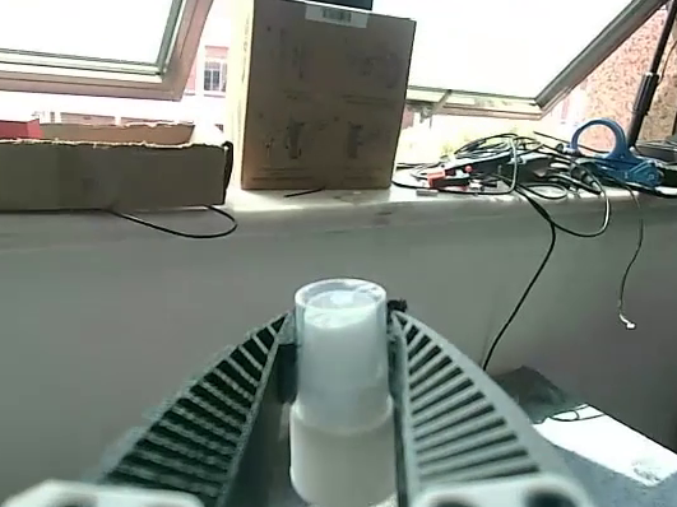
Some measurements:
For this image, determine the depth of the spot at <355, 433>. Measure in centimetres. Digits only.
13.0
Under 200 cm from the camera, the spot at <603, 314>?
yes
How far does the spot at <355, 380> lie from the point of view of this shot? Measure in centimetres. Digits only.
12.8
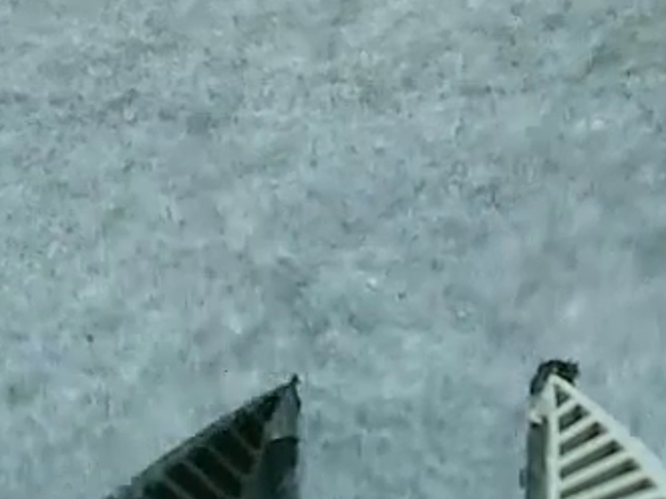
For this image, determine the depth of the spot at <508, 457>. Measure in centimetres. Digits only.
15.5
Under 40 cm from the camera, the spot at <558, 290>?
yes
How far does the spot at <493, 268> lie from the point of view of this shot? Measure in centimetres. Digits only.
16.9
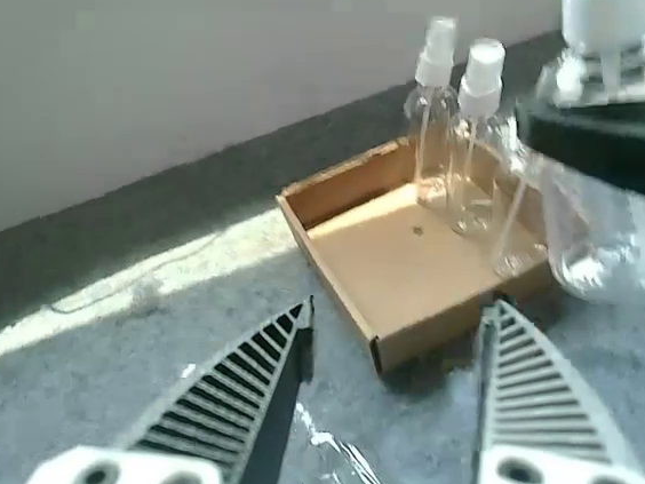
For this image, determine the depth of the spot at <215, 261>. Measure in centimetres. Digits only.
40.8
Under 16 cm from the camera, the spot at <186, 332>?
no
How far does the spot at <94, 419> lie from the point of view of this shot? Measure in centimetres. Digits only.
33.6
